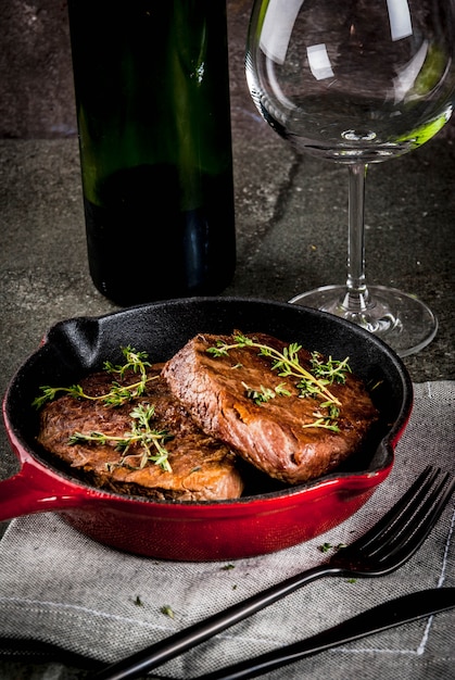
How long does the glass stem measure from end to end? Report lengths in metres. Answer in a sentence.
The estimated length of the glass stem is 0.078 m.
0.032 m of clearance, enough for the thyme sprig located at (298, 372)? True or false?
true
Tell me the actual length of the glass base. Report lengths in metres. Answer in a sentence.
At its longest, the glass base measures roughly 0.078 m.
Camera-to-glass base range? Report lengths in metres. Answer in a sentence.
The camera's distance to the glass base comes out to 0.809 m.
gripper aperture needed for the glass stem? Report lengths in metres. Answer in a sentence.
Width-wise, the glass stem comes in at 0.009 m.
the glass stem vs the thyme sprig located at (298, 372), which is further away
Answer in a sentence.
Given the glass stem and the thyme sprig located at (298, 372), the farther one from the lens is the glass stem.
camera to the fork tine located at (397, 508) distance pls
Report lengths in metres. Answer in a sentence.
The fork tine located at (397, 508) is at a depth of 0.635 m.
